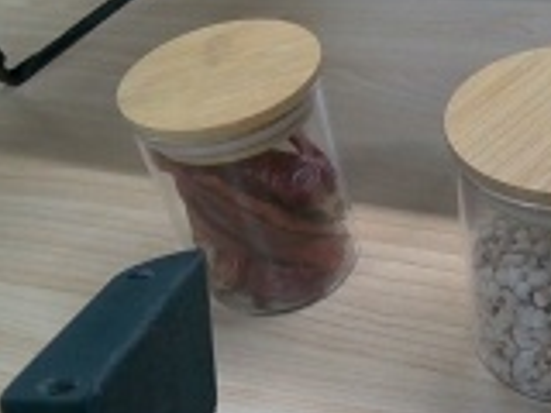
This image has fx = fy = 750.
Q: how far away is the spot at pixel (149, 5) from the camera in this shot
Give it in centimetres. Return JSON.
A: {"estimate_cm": 52.7}
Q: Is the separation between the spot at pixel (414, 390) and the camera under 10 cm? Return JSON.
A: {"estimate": false}
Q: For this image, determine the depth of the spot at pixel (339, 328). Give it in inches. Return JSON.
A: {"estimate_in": 10.3}
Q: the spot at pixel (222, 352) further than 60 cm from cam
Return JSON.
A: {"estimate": false}
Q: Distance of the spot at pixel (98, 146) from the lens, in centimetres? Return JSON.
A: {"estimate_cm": 40.2}
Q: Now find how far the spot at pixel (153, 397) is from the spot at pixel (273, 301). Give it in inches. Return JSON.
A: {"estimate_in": 7.5}
